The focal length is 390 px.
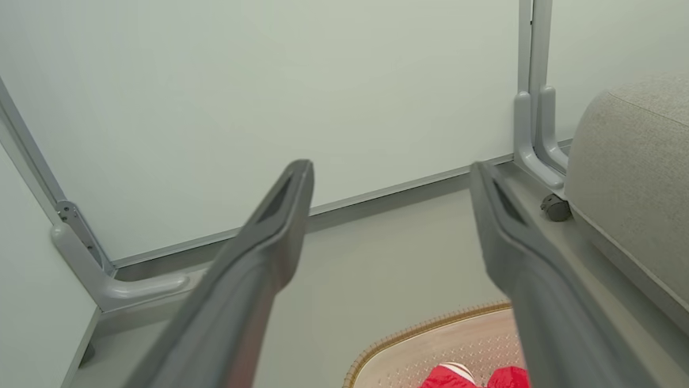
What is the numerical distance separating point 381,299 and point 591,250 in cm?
41.8

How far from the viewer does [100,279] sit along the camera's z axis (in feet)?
2.392

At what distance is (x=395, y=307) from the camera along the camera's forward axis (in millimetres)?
720

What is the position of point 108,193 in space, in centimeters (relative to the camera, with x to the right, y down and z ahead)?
(-45.3, -0.2, 78.1)

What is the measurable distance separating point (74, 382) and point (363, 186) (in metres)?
0.638

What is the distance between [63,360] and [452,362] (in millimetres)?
577

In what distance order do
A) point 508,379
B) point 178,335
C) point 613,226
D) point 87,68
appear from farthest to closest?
point 87,68
point 613,226
point 508,379
point 178,335

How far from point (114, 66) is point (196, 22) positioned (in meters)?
0.158

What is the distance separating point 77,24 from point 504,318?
30.92 inches

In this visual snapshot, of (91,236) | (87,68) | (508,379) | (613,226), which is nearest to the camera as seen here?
(508,379)

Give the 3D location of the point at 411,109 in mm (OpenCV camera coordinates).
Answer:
(144, -182, 813)

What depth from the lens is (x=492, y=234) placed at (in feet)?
0.288

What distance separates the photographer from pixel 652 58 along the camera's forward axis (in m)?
0.854

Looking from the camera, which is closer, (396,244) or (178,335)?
(178,335)

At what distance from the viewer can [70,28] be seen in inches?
24.60

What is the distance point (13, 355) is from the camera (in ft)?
1.770

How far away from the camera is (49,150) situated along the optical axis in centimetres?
71.8

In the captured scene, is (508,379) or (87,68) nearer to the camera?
(508,379)

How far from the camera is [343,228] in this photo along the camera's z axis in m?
0.941

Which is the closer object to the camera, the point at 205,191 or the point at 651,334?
the point at 651,334

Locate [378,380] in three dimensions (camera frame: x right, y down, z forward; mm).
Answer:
(45, 235, 511)

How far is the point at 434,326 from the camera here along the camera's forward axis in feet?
1.647

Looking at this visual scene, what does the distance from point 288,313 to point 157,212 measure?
1.105 ft
